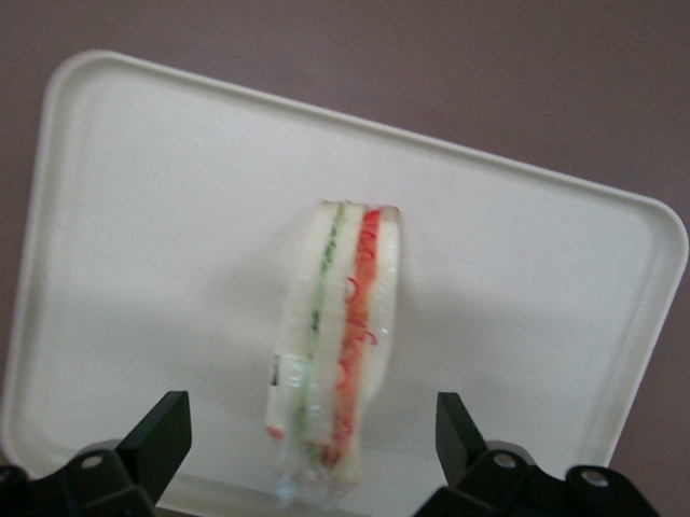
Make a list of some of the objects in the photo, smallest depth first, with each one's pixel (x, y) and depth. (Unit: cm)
wrapped sandwich: [333, 348]; 20.8 cm
white tray: [170, 209]; 25.0 cm

